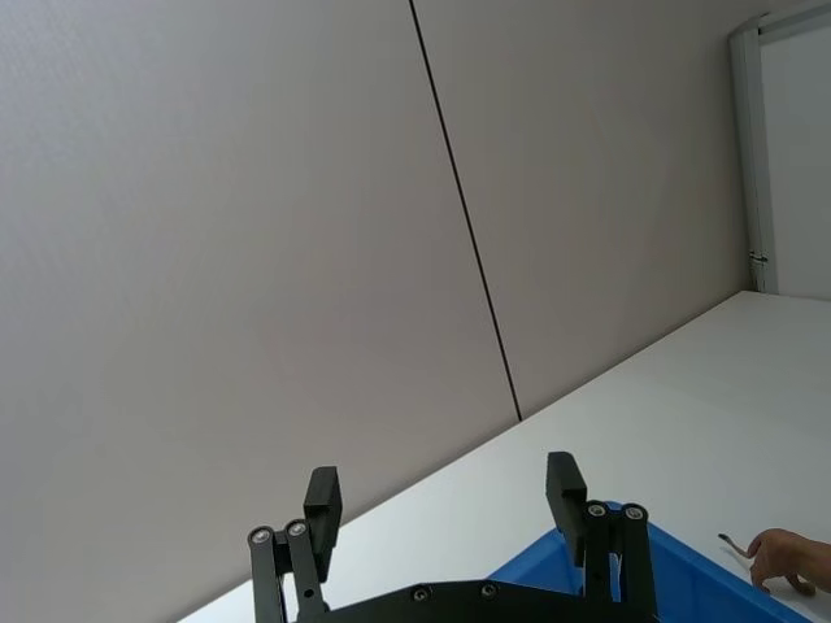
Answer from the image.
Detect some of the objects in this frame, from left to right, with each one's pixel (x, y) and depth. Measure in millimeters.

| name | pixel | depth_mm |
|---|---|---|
| blue plastic bin | [691, 588] | 298 |
| brown toy animal | [805, 588] | 331 |

